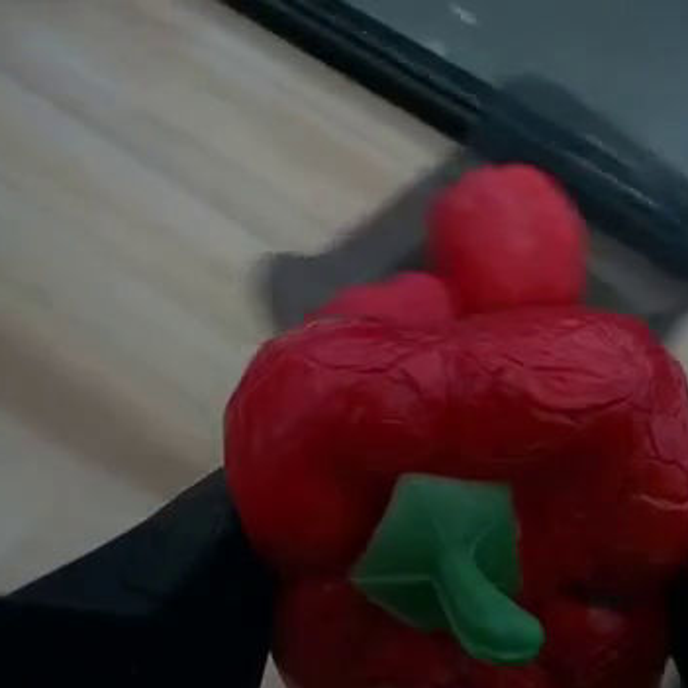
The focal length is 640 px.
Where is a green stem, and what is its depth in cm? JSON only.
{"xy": [445, 559], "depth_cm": 6.9}
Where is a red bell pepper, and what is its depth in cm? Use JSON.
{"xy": [469, 489], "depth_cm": 7.1}
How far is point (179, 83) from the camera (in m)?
0.376
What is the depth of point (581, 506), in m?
0.072
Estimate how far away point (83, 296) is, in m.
0.307
